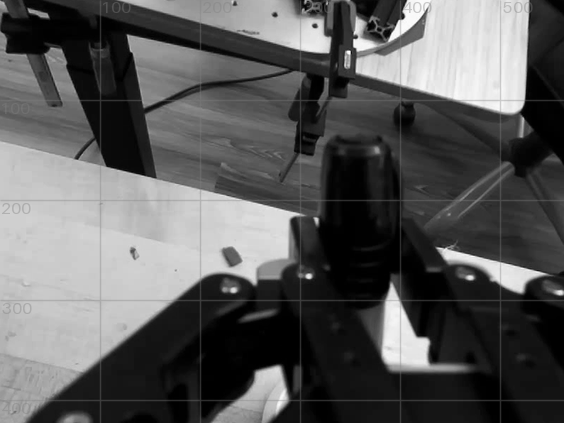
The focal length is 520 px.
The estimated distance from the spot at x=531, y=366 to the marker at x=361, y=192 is 0.067 meters.
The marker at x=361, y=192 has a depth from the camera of 0.146 meters.
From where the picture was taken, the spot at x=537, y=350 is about 0.096 meters away.
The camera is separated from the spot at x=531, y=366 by 0.091 meters.
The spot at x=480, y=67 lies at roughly 0.524 meters from the camera.
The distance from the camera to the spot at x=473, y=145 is 1.500 meters.
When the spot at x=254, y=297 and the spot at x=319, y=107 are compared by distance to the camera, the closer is the spot at x=254, y=297.
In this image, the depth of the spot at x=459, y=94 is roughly 0.510 meters.
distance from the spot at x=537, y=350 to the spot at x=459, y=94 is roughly 0.455 meters
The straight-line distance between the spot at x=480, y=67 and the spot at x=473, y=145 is 1.036 meters.
